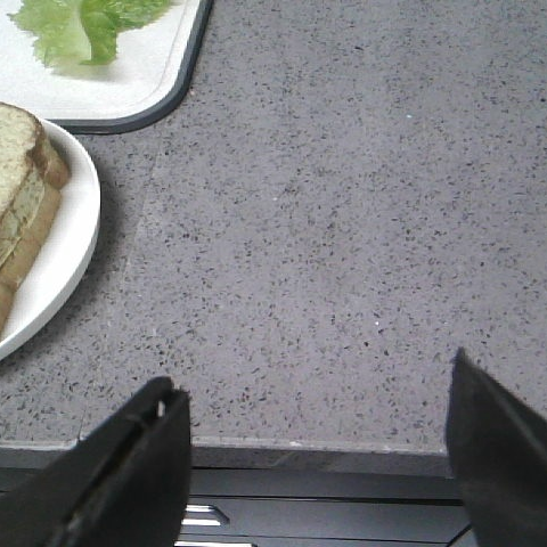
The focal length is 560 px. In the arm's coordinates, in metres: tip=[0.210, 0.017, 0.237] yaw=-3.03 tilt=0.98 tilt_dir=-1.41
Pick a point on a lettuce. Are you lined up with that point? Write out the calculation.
Lettuce: pixel (75, 31)
Going straight down, the gripper lands at: (348, 535)
Offset right in the picture ≈ -0.160 m
Offset up in the picture ≈ 0.301 m
Picture right, in the arm's axes = (cos(yaw), sin(yaw)) = (cos(-3.03), sin(-3.03)) = (-0.994, -0.111)
Picture up, in the arm's axes = (-sin(yaw), cos(yaw)) = (0.111, -0.994)
Move = offset right × picture right + offset up × picture up = -0.160 × (-0.994, -0.111) + 0.301 × (0.111, -0.994) = (0.192, -0.281) m
New position = tip + move = (0.210, 0.017) + (0.192, -0.281) = (0.402, -0.264) m
Length of the move = √(0.192² + (-0.281)²) = 0.340 m
Lined up (within 0.02 m)? 0.340 ≥ 0.02, so no
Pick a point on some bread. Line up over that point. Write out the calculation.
Bread: pixel (5, 173)
Going straight down, the gripper lands at: (348, 535)
Offset right in the picture ≈ -0.163 m
Offset up in the picture ≈ 0.165 m
Picture right, in the arm's axes = (cos(yaw), sin(yaw)) = (cos(-3.03), sin(-3.03)) = (-0.994, -0.111)
Picture up, in the arm's axes = (-sin(yaw), cos(yaw)) = (0.111, -0.994)
Move = offset right × picture right + offset up × picture up = -0.163 × (-0.994, -0.111) + 0.165 × (0.111, -0.994) = (0.180, -0.146) m
New position = tip + move = (0.210, 0.017) + (0.180, -0.146) = (0.390, -0.129) m
Length of the move = √(0.180² + (-0.146)²) = 0.232 m
Lined up before moving (within 0.02 m)? 0.232 ≥ 0.02, so no
